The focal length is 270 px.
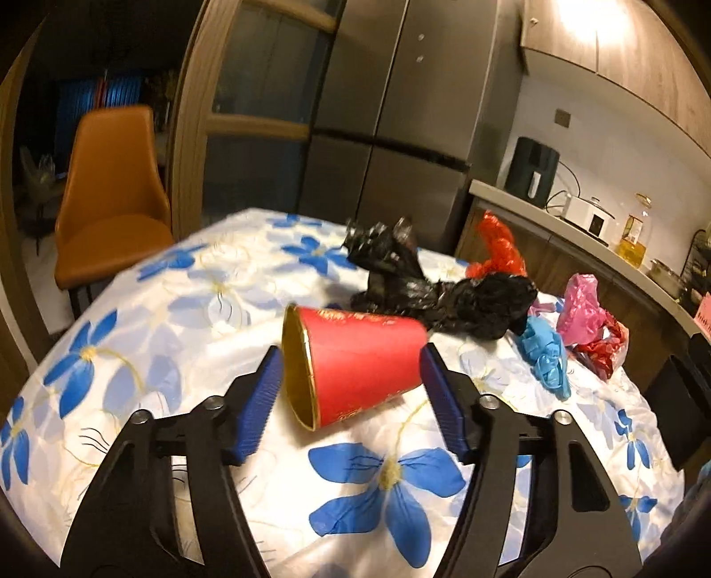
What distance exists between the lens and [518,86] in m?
0.92

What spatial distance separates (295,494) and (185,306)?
0.17 metres

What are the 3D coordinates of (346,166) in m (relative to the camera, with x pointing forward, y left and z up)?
(1.020, 0.026, 0.467)

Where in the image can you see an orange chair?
(111,196)

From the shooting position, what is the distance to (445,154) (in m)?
0.77

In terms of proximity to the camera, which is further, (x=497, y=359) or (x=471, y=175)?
(x=471, y=175)

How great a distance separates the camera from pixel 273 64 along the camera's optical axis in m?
0.83

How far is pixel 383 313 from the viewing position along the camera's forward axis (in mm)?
242

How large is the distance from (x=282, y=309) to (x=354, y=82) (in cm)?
104.9

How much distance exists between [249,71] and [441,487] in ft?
4.08

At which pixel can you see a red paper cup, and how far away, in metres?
[360, 360], 0.138 metres

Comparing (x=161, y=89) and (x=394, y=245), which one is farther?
(x=161, y=89)

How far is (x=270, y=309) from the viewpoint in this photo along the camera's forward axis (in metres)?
0.23

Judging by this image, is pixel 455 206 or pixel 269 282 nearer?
pixel 269 282

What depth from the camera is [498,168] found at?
1165 millimetres

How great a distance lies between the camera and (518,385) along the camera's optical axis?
0.712 ft

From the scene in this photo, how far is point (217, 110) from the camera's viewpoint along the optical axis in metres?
0.77

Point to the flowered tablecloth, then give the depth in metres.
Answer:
(187, 303), 0.203 metres

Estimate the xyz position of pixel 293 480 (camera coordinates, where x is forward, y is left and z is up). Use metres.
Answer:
(0.111, 0.031, -0.103)

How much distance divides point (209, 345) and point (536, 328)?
1.058 feet
